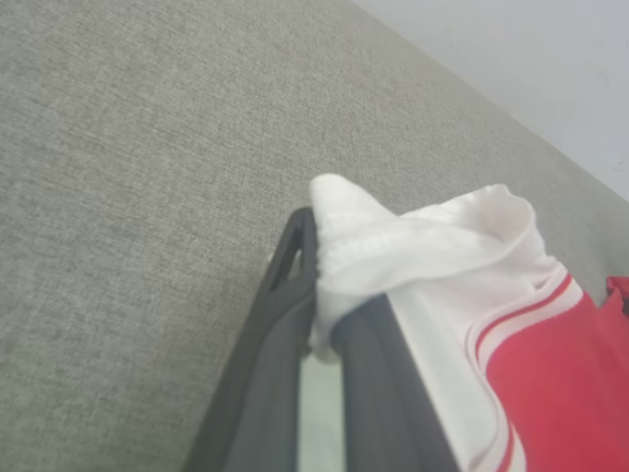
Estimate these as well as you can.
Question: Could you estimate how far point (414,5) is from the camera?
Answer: About 57.0 cm

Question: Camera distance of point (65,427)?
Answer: About 12.2 cm

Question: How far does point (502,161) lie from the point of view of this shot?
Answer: About 34.7 cm

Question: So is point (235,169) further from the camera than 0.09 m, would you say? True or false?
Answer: True

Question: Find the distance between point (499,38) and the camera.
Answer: About 60.6 cm

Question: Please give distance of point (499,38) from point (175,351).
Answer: About 64.0 cm

